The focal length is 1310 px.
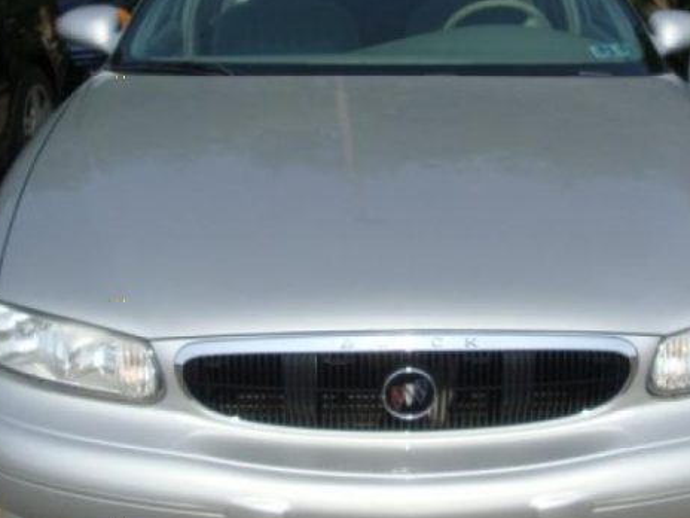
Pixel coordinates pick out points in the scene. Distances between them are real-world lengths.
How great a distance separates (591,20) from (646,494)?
1.98 metres

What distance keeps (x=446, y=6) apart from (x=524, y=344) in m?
1.86

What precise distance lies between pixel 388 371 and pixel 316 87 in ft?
4.48

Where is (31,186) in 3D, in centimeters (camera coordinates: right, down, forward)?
(-74, -17, 312)

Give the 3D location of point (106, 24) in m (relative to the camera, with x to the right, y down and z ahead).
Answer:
(-0.78, -0.77, 4.32)

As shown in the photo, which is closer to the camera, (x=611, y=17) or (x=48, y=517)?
(x=48, y=517)

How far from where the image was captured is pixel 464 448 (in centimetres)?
254

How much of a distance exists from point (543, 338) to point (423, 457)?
33 centimetres

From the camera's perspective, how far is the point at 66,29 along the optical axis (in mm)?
4389

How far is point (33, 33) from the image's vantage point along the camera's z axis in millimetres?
6379

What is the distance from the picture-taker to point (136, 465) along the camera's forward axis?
2584mm

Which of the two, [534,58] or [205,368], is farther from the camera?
[534,58]

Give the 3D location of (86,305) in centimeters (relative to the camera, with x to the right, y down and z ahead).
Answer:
(-51, 9, 265)

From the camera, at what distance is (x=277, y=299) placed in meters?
2.58

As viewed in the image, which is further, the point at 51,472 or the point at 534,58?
the point at 534,58

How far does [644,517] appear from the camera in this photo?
259 centimetres

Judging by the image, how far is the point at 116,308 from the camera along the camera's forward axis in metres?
2.63

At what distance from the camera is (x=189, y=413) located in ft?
8.51

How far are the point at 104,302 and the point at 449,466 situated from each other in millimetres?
758

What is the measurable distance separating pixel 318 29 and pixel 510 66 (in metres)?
0.60

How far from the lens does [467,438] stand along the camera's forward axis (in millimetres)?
2550
